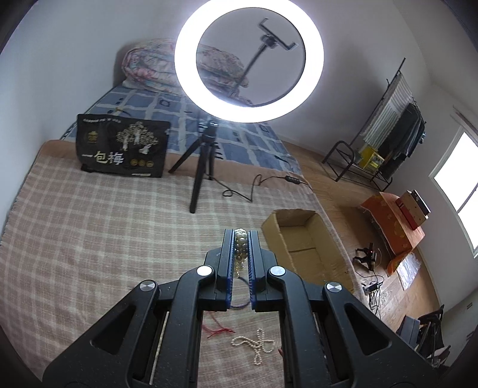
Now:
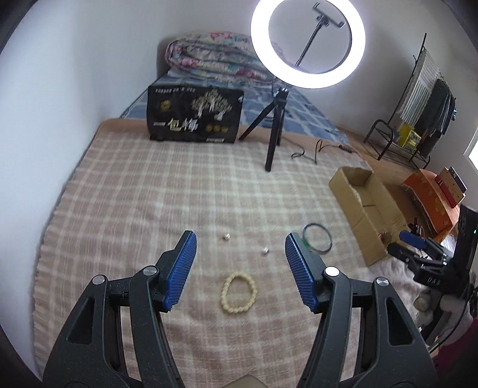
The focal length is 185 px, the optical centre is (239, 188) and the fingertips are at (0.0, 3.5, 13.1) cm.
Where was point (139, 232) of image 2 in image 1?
[62, 275]
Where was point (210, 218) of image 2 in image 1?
[122, 267]
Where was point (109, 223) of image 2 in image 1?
[39, 262]
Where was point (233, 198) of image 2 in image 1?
[147, 246]
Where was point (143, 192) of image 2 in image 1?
[67, 233]
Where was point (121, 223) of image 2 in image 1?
[48, 264]
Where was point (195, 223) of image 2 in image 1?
[108, 271]
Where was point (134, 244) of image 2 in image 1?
[59, 287]
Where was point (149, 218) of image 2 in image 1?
[70, 261]
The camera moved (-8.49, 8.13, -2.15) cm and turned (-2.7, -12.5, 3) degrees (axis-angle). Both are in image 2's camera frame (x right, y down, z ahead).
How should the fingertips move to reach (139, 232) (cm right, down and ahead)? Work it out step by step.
Same point in image 1: (62, 275)
Lens distortion: too large to triangulate
Estimated depth ~ 26.3 cm
Right of the camera ~ -16.4 cm
Down from the camera ~ 7.1 cm
Offset = (right, down, depth) - fingertips = (-16.4, 7.1, 26.3) - (0.0, 3.5, 13.1) = (-16.4, 3.6, 13.2) cm
Is that point where the fingertips would close? no
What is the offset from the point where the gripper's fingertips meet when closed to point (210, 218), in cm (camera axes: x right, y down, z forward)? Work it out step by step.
Same point in image 1: (122, 267)
Lens distortion: too large to triangulate
Estimated depth ~ 31.8 cm
Right of the camera ~ -5.1 cm
Down from the camera ~ 5.3 cm
Offset = (right, down, depth) - fingertips = (-5.1, 5.3, 31.8) - (0.0, 3.5, 13.1) = (-5.1, 1.8, 18.7) cm
Is that point where the fingertips would close? no
